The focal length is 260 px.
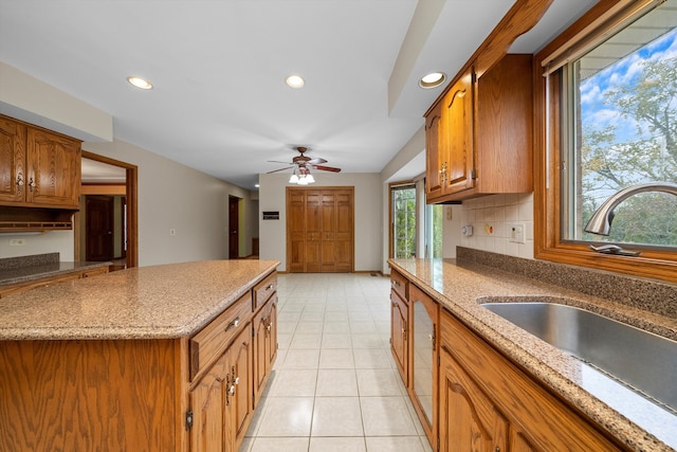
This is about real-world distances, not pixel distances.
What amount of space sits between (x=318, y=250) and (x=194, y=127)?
3.75 m

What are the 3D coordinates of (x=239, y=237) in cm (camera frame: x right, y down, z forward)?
(-316, 37, 841)

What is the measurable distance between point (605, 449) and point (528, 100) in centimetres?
169

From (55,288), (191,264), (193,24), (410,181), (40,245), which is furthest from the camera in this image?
(410,181)

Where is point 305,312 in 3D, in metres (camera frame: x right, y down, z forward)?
(-0.45, 1.17, 3.55)

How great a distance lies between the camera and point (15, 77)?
2.03m

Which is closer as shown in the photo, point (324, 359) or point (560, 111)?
point (560, 111)

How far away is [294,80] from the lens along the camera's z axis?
2.19 m

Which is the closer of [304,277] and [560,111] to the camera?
[560,111]

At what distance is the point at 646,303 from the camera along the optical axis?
0.92 m

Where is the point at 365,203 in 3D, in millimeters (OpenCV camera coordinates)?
(631, -520, 6156)

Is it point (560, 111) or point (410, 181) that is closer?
point (560, 111)

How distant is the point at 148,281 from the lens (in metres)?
1.42

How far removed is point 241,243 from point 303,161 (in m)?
5.34

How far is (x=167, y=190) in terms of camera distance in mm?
4746

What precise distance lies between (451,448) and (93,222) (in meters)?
10.1

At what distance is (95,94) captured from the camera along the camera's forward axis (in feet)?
7.98

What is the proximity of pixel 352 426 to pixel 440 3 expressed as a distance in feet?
7.46

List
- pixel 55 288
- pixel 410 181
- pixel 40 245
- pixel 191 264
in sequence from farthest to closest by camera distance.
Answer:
pixel 410 181, pixel 40 245, pixel 191 264, pixel 55 288

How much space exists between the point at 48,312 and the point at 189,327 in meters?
0.53

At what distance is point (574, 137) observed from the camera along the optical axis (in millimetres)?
1397

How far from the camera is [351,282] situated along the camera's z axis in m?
5.34

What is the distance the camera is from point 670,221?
0.99m
